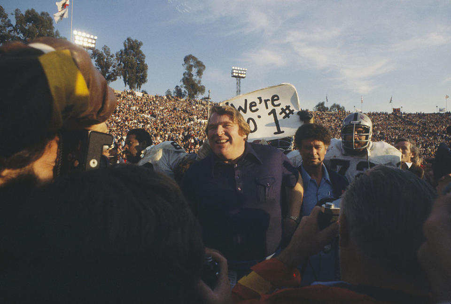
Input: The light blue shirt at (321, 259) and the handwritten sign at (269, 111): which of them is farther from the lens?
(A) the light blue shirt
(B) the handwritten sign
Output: B
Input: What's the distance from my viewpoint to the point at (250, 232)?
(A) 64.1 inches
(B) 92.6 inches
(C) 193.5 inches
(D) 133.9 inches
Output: A
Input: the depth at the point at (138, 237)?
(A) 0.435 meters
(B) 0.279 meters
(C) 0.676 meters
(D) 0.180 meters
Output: C
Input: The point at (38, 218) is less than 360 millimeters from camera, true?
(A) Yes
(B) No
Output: B
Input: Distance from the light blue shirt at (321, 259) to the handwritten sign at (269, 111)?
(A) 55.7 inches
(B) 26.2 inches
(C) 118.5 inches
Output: A
